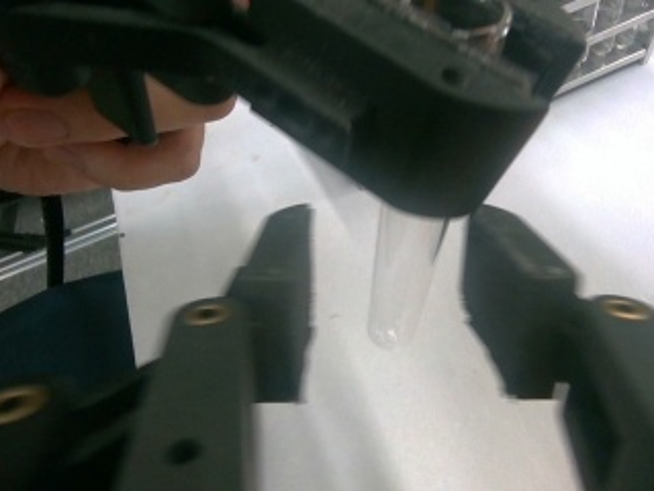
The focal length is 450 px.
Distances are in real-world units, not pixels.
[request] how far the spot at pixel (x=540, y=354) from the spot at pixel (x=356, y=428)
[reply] 14.4 centimeters
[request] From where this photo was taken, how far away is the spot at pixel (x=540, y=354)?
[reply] 7.1 centimeters
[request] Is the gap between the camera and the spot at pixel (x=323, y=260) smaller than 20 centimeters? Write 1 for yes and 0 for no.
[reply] 0
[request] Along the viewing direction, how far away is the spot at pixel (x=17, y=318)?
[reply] 31.2 centimeters
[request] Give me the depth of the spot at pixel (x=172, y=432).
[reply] 5.4 centimeters
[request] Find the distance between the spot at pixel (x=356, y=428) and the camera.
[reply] 19.8 centimeters
